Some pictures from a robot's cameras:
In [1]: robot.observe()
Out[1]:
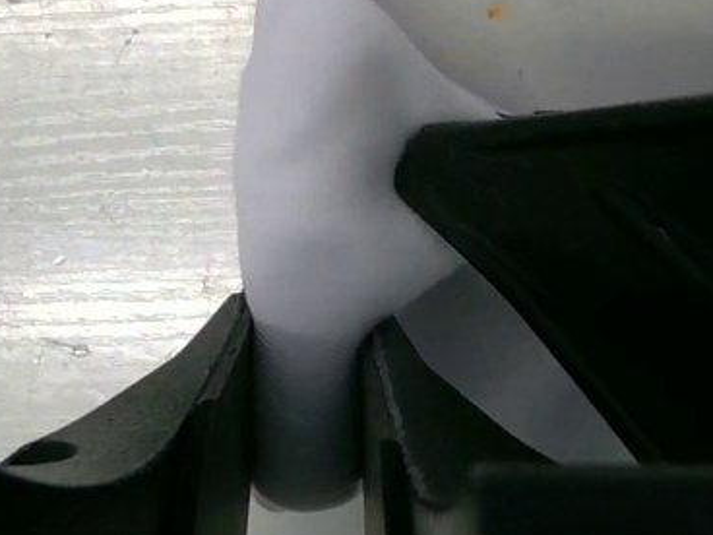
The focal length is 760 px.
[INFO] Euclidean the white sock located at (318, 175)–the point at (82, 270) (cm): 7
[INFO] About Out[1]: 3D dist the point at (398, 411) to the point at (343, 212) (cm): 5
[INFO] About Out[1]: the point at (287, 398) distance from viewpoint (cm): 14
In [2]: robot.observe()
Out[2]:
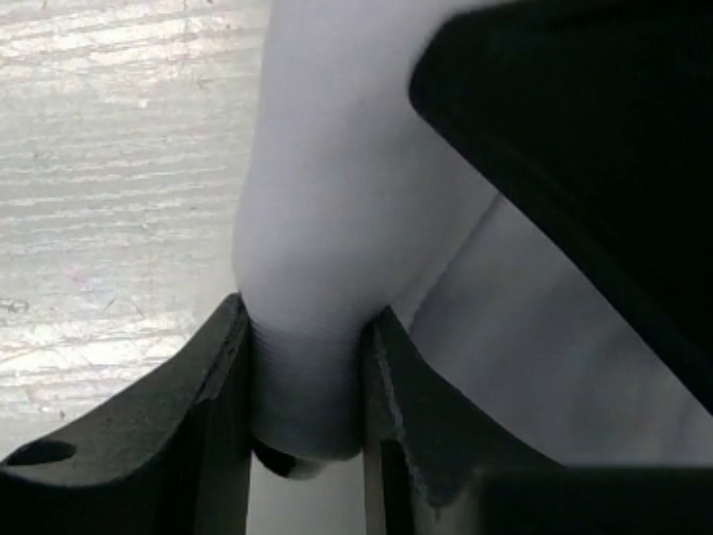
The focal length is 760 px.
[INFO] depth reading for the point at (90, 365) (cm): 17
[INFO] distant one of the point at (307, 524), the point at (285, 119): point at (307, 524)
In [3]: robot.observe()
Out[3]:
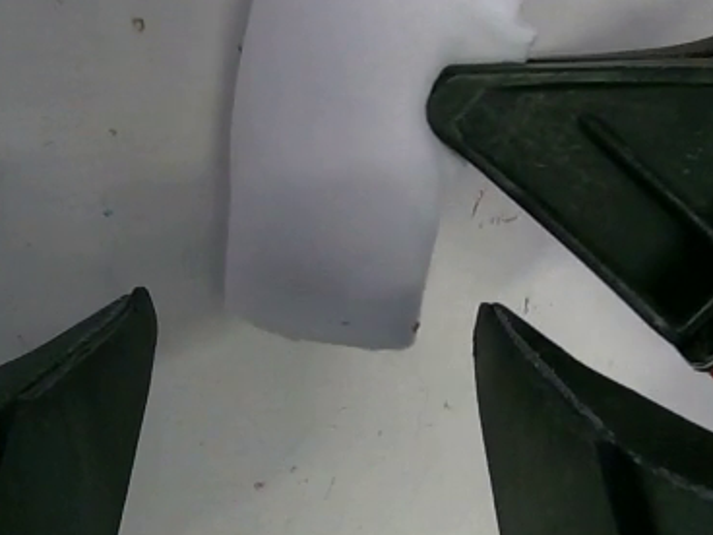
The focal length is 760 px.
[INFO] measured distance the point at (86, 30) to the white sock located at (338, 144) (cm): 6
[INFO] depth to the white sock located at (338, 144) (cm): 17
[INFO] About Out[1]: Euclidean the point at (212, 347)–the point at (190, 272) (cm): 5
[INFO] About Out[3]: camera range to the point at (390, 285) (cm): 18
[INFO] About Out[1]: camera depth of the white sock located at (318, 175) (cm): 13
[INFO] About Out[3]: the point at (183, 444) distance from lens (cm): 19
